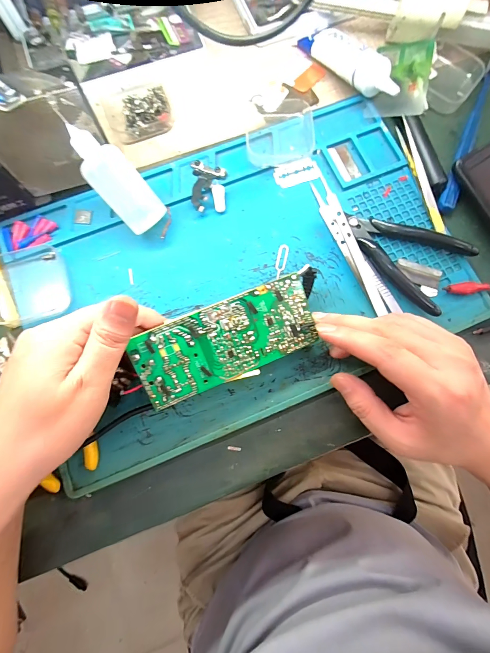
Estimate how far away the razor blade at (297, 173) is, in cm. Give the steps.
Opposite edges: (274, 179), (318, 167)
Real size parallel to the image plane: about 4.4 cm
Size in pixels = sqrt((318 - 274)^2 + (179 - 167)^2) = 46 px
Focal length: about 310 px
Depth = focal length * real size / size in pixels = 310 * 4.4 / 46 = 29.7 cm
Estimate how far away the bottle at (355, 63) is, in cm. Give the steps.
Opposite edges: (316, 33), (398, 93)
Real size parallel to the image plane: about 10.0 cm
Size in pixels = sqrt((398 - 316)^2 + (93 - 33)^2) = 102 px
Depth = focal length * real size / size in pixels = 310 * 10.0 / 102 = 30.4 cm
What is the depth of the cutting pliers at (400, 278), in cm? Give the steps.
Opposite edges: (346, 214), (439, 315)
Real size parallel to the image plane: about 12.1 cm
Size in pixels = sqrt((439 - 346)^2 + (315 - 214)^2) = 137 px
Depth = focal length * real size / size in pixels = 310 * 12.1 / 137 = 27.4 cm
